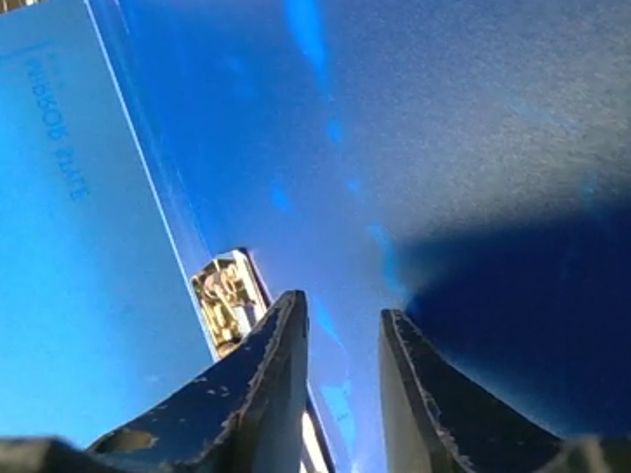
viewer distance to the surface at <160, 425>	0.080 m.
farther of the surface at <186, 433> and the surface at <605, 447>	The surface at <186, 433>.
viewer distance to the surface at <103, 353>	0.245 m.
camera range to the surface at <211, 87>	0.190 m.
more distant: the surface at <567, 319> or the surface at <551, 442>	The surface at <567, 319>.
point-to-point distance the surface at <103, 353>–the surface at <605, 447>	0.230 m.
